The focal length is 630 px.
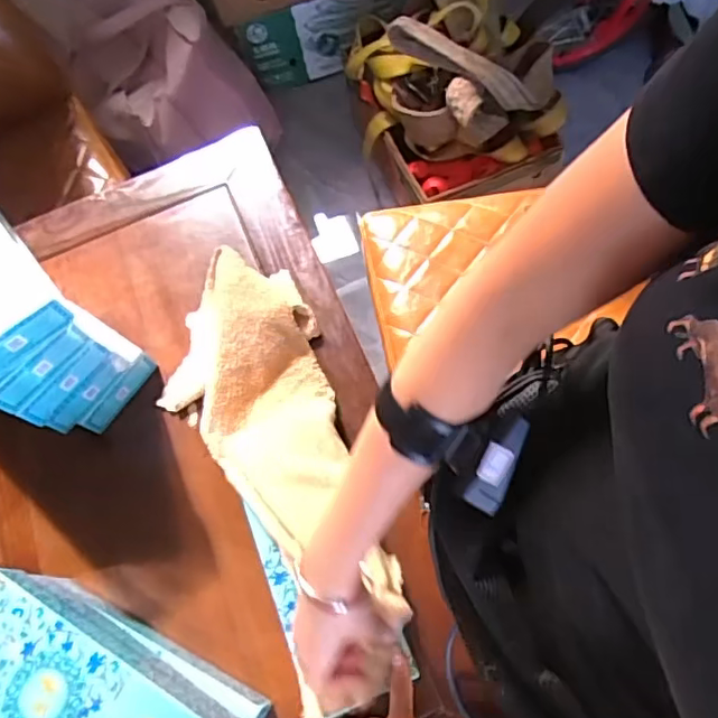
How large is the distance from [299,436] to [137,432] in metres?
0.204

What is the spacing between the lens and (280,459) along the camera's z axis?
0.592m

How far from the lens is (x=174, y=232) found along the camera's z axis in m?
0.763

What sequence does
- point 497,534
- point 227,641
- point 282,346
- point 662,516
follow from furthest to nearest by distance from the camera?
point 282,346 > point 227,641 > point 497,534 > point 662,516

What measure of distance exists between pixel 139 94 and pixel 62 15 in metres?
0.305

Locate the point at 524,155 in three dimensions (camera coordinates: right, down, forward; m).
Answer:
(0.360, -0.440, 1.318)

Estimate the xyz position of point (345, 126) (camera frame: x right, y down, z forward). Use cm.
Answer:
(-3.1, -64.7, 173.3)

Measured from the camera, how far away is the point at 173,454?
664mm

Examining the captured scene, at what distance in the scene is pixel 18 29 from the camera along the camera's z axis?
112.6 centimetres

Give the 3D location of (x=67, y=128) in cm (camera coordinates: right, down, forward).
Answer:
(-54.3, -43.6, 121.6)

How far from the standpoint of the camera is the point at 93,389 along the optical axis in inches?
25.39

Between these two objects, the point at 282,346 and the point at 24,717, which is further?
the point at 282,346

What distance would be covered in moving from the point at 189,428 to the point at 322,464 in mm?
170

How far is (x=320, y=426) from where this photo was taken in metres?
0.596

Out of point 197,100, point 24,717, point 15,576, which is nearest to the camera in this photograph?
point 24,717

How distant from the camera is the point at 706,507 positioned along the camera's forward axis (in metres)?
0.210

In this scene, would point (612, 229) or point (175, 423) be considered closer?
point (612, 229)

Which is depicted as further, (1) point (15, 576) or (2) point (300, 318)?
(2) point (300, 318)

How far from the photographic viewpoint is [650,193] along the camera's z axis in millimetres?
247

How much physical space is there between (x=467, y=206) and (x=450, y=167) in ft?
1.169

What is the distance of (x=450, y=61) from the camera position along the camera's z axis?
120.0cm

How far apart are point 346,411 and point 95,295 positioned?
13.38 inches

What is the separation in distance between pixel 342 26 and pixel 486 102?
655 millimetres
